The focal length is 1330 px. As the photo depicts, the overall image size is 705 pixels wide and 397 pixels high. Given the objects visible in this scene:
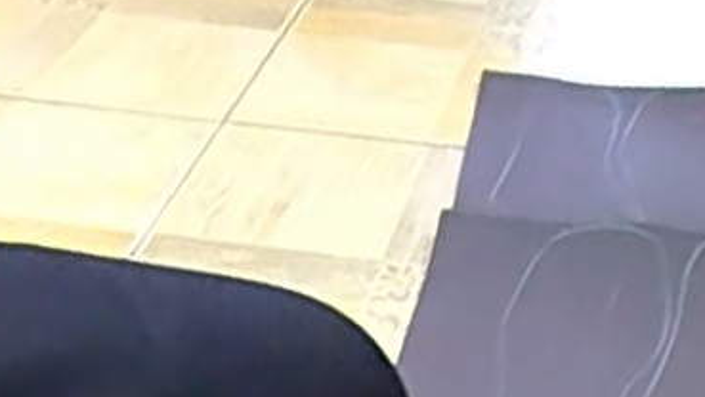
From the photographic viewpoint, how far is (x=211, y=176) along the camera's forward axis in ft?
2.974

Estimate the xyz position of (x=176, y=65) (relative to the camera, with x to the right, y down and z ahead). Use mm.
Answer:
(-138, -105, 1095)

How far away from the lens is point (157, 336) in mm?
494

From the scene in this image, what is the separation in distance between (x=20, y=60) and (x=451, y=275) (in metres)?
0.463

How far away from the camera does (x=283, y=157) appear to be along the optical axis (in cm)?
95.6

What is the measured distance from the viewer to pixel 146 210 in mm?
945

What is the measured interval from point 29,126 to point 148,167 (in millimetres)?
115

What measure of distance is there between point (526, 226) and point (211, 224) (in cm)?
21.0

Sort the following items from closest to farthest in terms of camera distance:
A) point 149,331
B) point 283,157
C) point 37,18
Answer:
1. point 149,331
2. point 283,157
3. point 37,18

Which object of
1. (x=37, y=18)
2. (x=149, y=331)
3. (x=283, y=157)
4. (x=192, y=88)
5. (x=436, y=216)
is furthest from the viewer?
(x=37, y=18)

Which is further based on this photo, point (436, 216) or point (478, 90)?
point (478, 90)

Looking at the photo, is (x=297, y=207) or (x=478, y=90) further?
(x=478, y=90)

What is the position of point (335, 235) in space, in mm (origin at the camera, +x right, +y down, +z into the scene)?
(-11, 24, 870)

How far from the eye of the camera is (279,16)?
45.49 inches

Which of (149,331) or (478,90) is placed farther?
(478,90)

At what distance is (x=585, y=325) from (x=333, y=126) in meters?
0.294

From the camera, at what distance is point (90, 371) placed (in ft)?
1.574

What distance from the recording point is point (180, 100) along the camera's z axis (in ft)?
3.418

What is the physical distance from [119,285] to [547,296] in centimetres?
32.8

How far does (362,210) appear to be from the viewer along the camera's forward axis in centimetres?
88.5

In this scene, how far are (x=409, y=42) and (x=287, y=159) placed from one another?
206mm

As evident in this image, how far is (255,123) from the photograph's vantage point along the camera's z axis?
39.04 inches

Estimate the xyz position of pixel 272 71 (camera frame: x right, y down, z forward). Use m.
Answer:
(-0.061, -0.099, 1.060)
